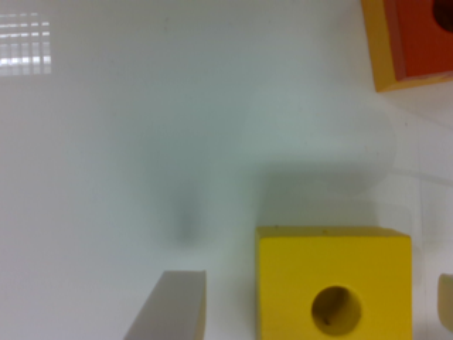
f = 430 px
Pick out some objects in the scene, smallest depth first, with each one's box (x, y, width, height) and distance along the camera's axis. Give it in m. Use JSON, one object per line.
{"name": "red and orange block", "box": [362, 0, 91, 92], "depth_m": 0.143}
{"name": "yellow block", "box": [256, 227, 156, 113], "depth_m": 0.143}
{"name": "yellow block", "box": [361, 0, 91, 92], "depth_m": 0.159}

